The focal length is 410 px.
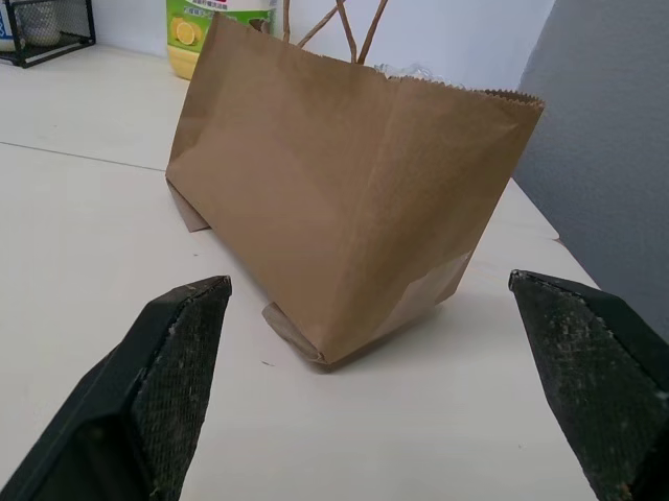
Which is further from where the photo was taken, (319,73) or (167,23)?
(167,23)

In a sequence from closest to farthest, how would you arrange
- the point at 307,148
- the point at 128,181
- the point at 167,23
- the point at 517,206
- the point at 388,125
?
1. the point at 388,125
2. the point at 307,148
3. the point at 128,181
4. the point at 517,206
5. the point at 167,23

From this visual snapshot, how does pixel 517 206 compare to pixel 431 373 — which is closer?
pixel 431 373

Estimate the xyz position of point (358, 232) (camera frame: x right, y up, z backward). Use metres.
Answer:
(0.013, 0.009, -0.183)

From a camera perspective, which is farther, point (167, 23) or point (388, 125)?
point (167, 23)

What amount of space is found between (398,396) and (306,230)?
0.092 m

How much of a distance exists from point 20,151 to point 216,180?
0.187 meters

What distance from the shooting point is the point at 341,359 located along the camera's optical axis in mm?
211

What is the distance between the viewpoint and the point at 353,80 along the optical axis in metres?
0.184

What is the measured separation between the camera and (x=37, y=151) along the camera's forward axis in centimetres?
33.3

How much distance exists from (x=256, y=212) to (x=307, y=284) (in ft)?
0.195

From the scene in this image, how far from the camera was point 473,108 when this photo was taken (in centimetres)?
15.7

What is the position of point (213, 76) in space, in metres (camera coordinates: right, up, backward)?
(-0.079, 0.120, -0.280)

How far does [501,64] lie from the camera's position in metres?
0.665

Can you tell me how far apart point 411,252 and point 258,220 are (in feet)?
0.304

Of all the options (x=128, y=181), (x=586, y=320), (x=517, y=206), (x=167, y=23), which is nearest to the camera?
(x=586, y=320)

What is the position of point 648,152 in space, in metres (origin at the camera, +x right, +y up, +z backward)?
(0.341, 0.106, -0.435)

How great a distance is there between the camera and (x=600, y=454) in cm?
6.9

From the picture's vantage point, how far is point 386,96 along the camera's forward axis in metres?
0.167

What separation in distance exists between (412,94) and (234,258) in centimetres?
15.6

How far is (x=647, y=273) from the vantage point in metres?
0.429

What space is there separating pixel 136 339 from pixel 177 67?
0.605m

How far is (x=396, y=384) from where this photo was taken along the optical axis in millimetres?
204
